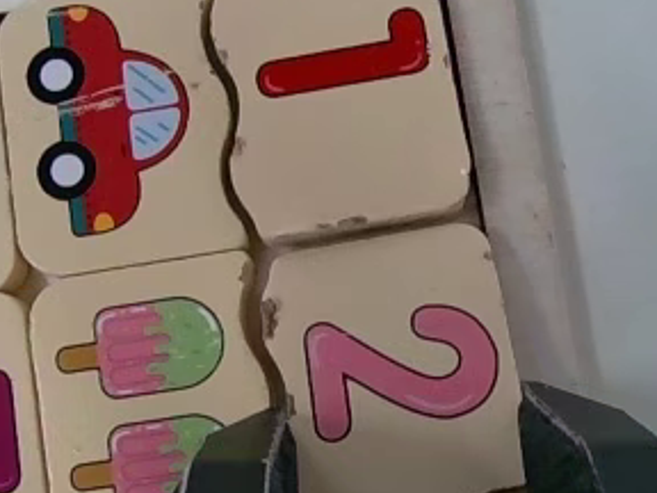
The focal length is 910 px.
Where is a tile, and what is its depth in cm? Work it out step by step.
Location: (388, 343)
Edge pixels: (293, 403), (511, 361)
Apparent size = sqrt((511 - 293)**2 + (403 - 361)**2) = 222 px
True size ~ 2.6 cm
Depth = focal length * true size / apparent size = 910 * 2.6 / 222 = 10.7 cm
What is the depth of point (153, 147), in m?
0.114
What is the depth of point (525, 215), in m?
0.115
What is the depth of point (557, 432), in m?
0.088
